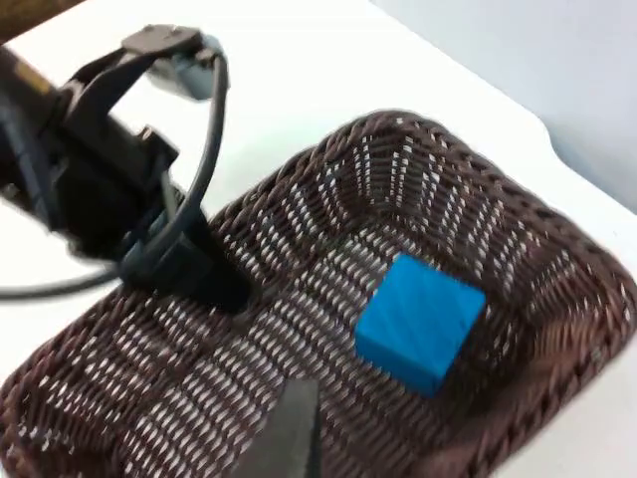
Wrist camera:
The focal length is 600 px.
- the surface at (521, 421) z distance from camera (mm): 299
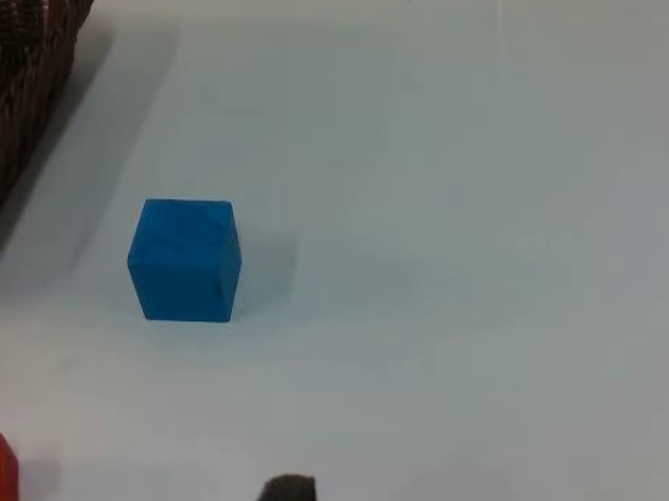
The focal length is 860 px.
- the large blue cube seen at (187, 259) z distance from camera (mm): 466
